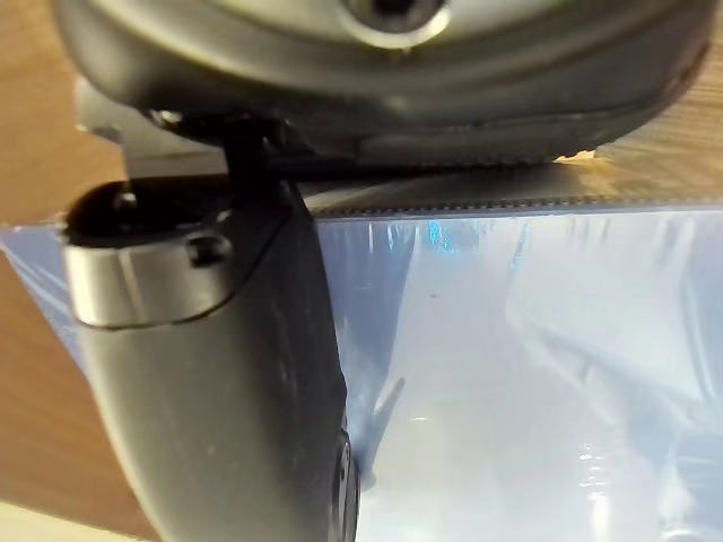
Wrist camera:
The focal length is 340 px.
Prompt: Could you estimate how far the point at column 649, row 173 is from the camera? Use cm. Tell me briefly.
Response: Maybe 13.6 centimeters.

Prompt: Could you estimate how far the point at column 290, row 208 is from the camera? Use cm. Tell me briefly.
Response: Maybe 6.1 centimeters.

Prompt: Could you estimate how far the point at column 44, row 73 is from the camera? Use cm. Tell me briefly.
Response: Maybe 14.2 centimeters.

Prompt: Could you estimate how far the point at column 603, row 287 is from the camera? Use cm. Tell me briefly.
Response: Maybe 7.9 centimeters.

